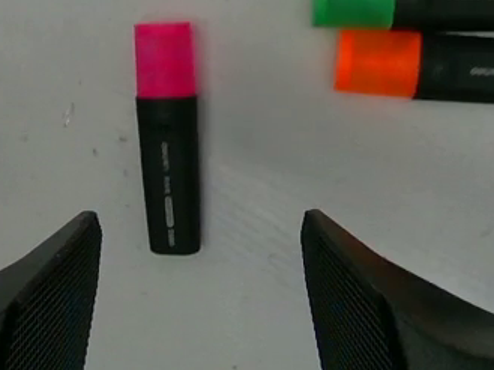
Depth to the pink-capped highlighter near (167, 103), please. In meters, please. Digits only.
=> 0.254
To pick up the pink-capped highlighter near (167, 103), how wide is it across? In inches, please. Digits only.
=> 1.0
